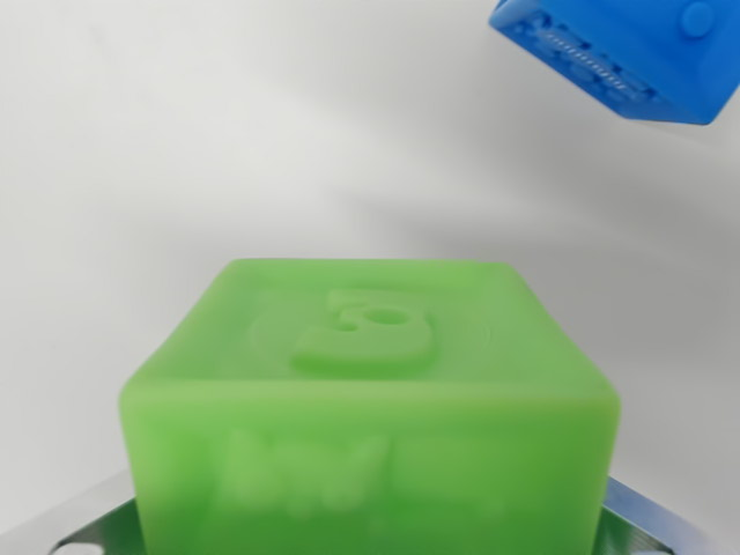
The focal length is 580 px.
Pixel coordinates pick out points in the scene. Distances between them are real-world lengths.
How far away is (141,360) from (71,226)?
2.00 inches

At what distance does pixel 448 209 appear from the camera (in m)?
0.192

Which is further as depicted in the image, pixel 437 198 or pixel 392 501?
pixel 437 198

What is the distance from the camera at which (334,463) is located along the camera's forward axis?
0.073m

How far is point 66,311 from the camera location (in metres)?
0.201

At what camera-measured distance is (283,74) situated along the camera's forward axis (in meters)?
0.180

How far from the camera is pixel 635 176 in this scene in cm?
18.9

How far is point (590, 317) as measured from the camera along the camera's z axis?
0.202m

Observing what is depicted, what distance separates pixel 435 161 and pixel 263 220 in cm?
5.9

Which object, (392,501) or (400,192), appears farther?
(400,192)

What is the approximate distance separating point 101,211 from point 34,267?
3.1cm

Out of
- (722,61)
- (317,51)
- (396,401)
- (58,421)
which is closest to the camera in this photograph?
(396,401)

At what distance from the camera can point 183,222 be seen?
0.631ft

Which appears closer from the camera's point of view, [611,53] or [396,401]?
[396,401]

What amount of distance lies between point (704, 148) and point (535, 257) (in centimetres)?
6.2

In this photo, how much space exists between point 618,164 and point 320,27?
10.2 cm

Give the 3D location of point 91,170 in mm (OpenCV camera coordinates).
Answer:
(-91, -35, 188)

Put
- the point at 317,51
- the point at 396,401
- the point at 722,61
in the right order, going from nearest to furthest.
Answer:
the point at 396,401, the point at 722,61, the point at 317,51

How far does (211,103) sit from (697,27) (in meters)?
0.133

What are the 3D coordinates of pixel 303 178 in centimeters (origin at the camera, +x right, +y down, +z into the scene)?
(-2.4, -3.2, 18.8)

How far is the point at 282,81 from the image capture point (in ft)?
0.592

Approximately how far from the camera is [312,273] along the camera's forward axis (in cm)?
10.6

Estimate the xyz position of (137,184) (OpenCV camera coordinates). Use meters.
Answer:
(-0.078, -0.030, 0.189)
